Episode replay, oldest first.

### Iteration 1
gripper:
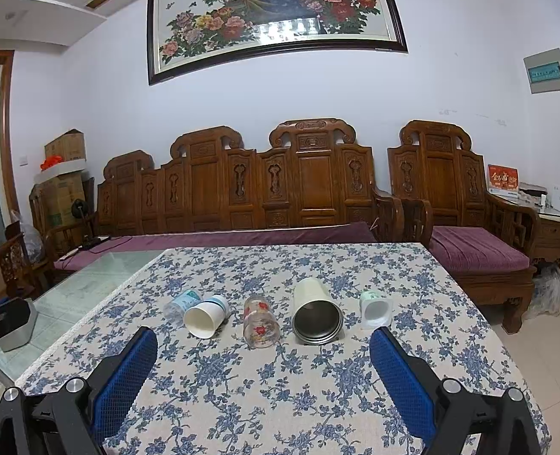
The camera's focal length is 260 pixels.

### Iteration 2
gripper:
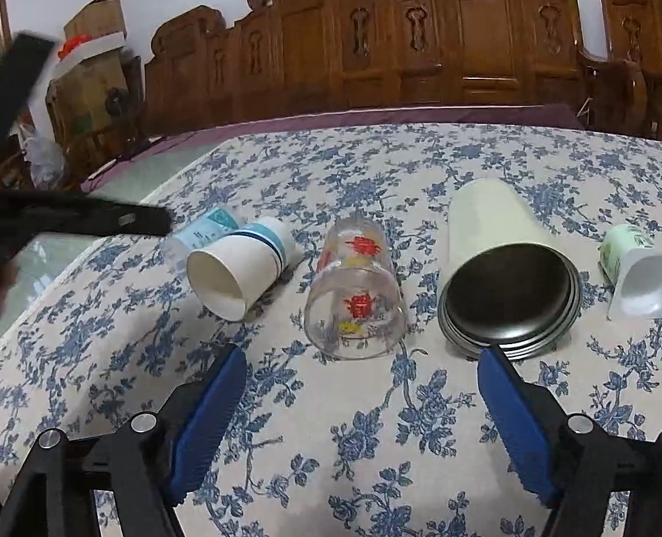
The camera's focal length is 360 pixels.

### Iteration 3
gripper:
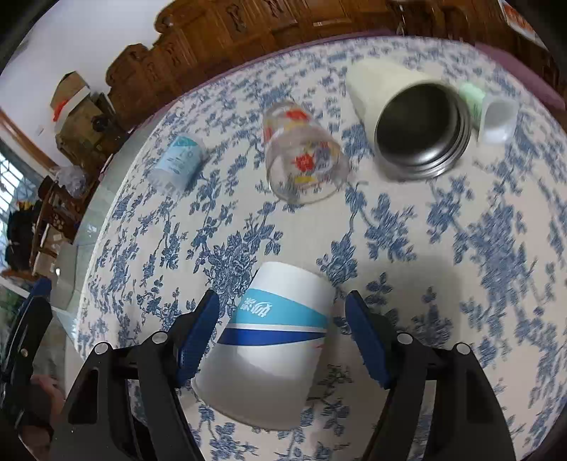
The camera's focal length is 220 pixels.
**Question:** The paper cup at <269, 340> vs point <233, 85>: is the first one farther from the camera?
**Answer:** No

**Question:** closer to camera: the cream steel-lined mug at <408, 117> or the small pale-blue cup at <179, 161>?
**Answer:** The cream steel-lined mug

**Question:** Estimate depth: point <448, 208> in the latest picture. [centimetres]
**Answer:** 14 centimeters

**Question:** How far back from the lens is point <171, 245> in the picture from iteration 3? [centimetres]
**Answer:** 24 centimeters

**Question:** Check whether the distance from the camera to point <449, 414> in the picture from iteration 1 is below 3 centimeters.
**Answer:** No

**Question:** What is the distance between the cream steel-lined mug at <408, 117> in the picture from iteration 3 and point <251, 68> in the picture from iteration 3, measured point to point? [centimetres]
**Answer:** 53 centimeters

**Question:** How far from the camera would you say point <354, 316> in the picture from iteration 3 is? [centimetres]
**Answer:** 10 centimeters

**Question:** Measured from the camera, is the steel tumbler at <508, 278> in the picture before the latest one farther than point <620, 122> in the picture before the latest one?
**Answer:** No

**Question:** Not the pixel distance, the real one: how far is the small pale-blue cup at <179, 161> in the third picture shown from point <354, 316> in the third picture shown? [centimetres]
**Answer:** 27 centimeters

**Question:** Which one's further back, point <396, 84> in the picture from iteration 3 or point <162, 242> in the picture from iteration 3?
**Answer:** Point <162, 242> in the picture from iteration 3

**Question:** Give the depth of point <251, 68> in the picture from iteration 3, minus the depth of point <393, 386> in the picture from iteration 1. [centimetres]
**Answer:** 39 centimeters

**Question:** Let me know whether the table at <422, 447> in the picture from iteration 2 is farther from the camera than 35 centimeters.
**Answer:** No

